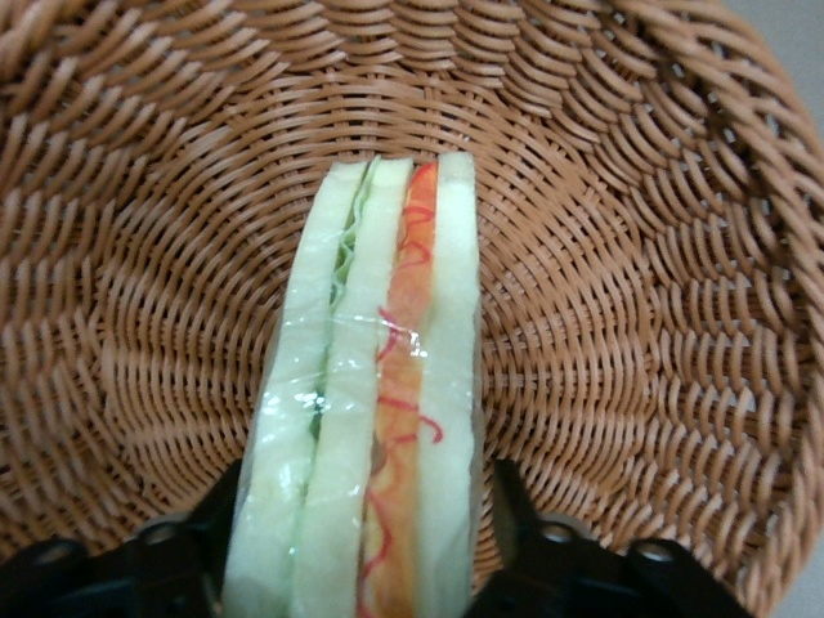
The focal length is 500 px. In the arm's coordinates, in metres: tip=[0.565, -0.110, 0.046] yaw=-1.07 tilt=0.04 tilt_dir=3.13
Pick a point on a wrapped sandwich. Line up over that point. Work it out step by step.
Wrapped sandwich: pixel (374, 388)
Where the gripper would land: (385, 432)
Gap right in the image ≈ 0.003 m
Gap up in the image ≈ 0.046 m
Image right, in the arm's axes = (cos(yaw), sin(yaw)) = (cos(-1.07), sin(-1.07)) = (0.480, -0.877)
Image up, in the arm's axes = (-sin(yaw), cos(yaw)) = (0.877, 0.480)
Move = gap right · image right + gap up · image up = 0.003 · (0.480, -0.877) + 0.046 · (0.877, 0.480) = (0.042, 0.019) m
New position = tip + move = (0.565, -0.110) + (0.042, 0.019) = (0.607, -0.091) m
Length of the move = √(0.042² + 0.019²) = 0.046 m
Lined up to begin with (within 0.02 m)? 0.046 ≥ 0.02, so no
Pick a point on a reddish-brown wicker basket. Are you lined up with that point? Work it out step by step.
Reddish-brown wicker basket: pixel (618, 258)
Where the gripper would land: (385, 432)
Gap right in the image ≈ 0.085 m
Gap up in the image ≈ 0.068 m
Image right, in the arm's axes = (cos(yaw), sin(yaw)) = (cos(-1.07), sin(-1.07)) = (0.480, -0.877)
Image up, in the arm's axes = (-sin(yaw), cos(yaw)) = (0.877, 0.480)
Move = gap right · image right + gap up · image up = 0.085 · (0.480, -0.877) + 0.068 · (0.877, 0.480) = (0.100, -0.042) m
New position = tip + move = (0.565, -0.110) + (0.100, -0.042) = (0.665, -0.152) m
Length of the move = √(0.100² + (-0.042)²) = 0.108 m
Lined up (within 0.02 m)? 0.108 ≥ 0.02, so no
